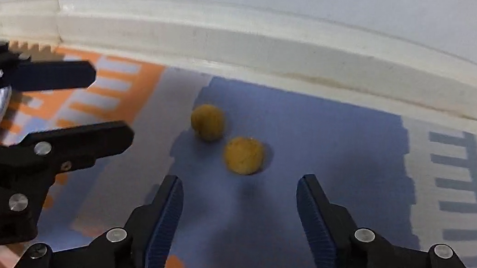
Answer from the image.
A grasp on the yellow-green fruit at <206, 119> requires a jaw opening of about 2.6 centimetres.
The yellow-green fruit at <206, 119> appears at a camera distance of 20.6 centimetres.
